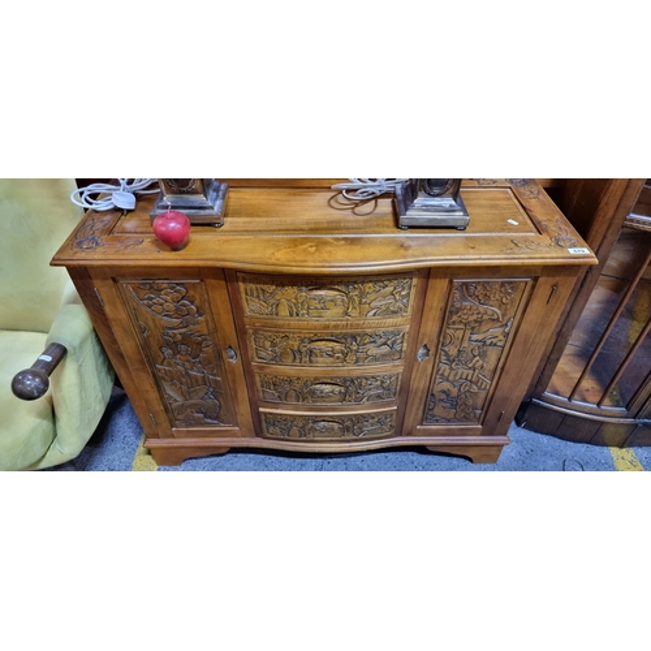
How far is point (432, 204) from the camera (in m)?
0.819
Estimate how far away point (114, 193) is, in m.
0.905
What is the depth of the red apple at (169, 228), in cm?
75.4
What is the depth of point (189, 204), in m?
0.820
